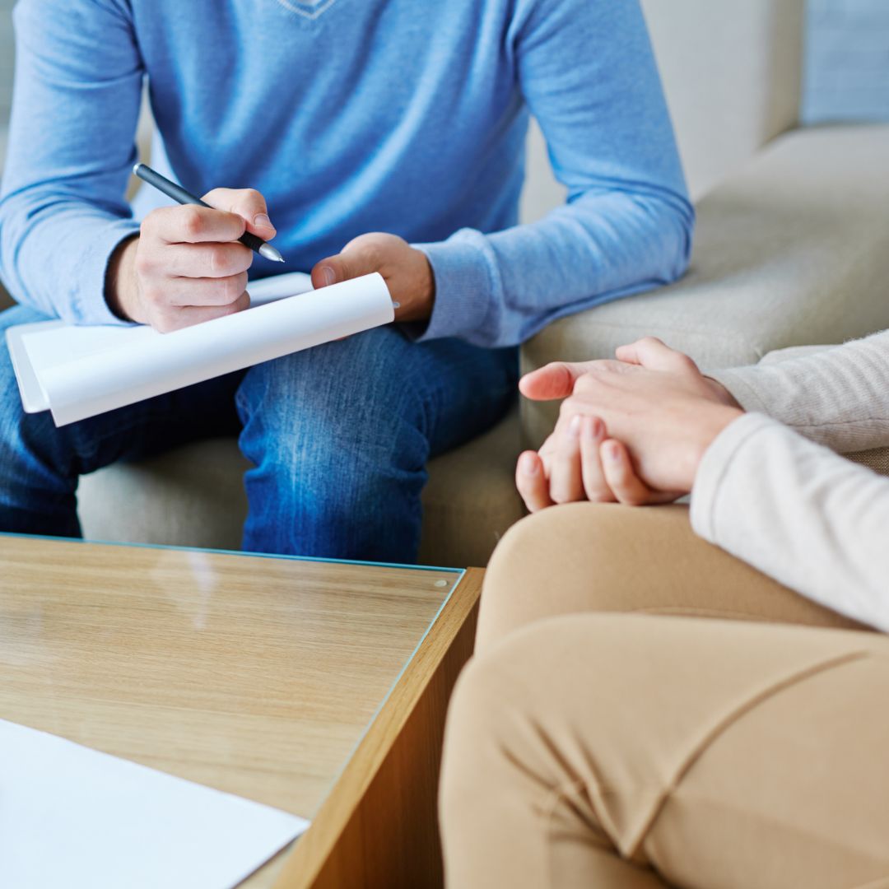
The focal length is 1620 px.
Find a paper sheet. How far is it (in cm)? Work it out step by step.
Pixel: (195, 348)
Edges: (24, 386), (389, 298)
Apparent span = sqrt((389 - 24)**2 + (386 - 298)**2) = 375 px
Real span ~ 27.5 cm
Depth = focal length * real span / apparent span = 1620 * 27.5 / 375 = 118.8 cm
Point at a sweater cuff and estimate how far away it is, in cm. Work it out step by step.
Pixel: (720, 469)
Edges: (693, 530), (747, 414)
Apparent span = sqrt((747 - 693)**2 + (530 - 414)**2) = 128 px
Real span ~ 7.9 cm
Depth = focal length * real span / apparent span = 1620 * 7.9 / 128 = 100.0 cm
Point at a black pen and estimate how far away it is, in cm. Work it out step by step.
Pixel: (191, 199)
Edges: (136, 165), (281, 262)
Apparent span = sqrt((281 - 136)**2 + (262 - 165)**2) = 174 px
Real span ~ 14.4 cm
Depth = focal length * real span / apparent span = 1620 * 14.4 / 174 = 134.1 cm
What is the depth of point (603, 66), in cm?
154.6
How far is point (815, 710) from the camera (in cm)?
89.4
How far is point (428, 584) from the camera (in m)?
1.238
